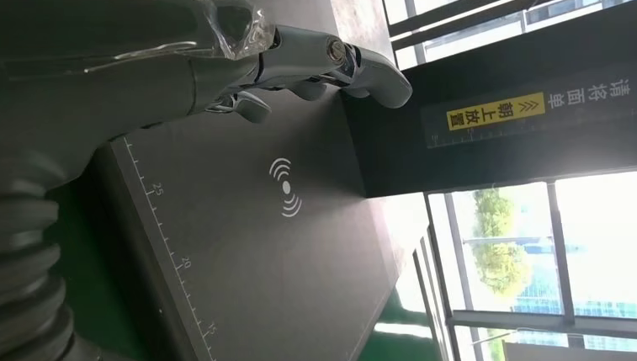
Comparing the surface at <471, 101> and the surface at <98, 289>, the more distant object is the surface at <471, 101>.
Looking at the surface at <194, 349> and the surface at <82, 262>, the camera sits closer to the surface at <82, 262>.
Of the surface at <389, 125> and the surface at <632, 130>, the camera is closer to the surface at <632, 130>.
